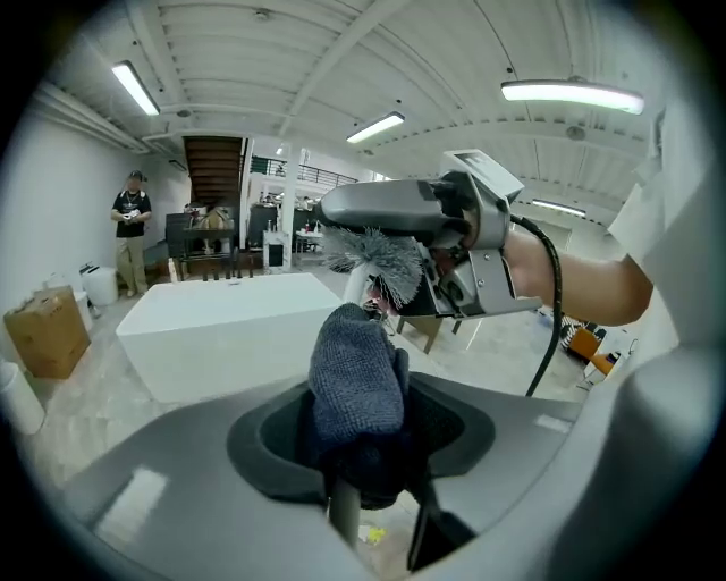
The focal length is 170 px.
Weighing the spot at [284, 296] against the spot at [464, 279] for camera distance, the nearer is the spot at [464, 279].
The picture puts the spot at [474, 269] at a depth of 11 cm.
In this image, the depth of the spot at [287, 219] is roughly 303 cm.
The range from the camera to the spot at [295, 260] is 353 cm.
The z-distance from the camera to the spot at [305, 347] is 115 cm.
